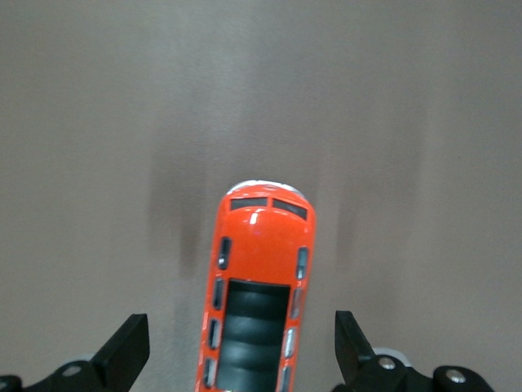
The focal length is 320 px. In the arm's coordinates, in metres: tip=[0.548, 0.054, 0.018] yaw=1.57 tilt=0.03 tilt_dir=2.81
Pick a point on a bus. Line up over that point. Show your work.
Bus: at (257, 294)
Spot straight below the gripper: (243, 319)
Offset right in the image ~ 0.008 m
Offset up in the image ~ 0.020 m
Image right, in the arm's axes = (cos(yaw), sin(yaw)) = (cos(1.57), sin(1.57)) = (0.001, 1.000)
Image up, in the arm's axes = (-sin(yaw), cos(yaw)) = (-1.000, 0.001)
Move = offset right * image right + offset up * image up = 0.008 * (0.001, 1.000) + 0.020 * (-1.000, 0.001) = (-0.020, 0.008) m
Goal = tip + move = (0.548, 0.054) + (-0.020, 0.008) = (0.528, 0.062) m
Length of the move = sqrt((-0.020)**2 + 0.008**2) = 0.022 m
Lined up already (within 0.02 m)? 0.022 >= 0.02, so no
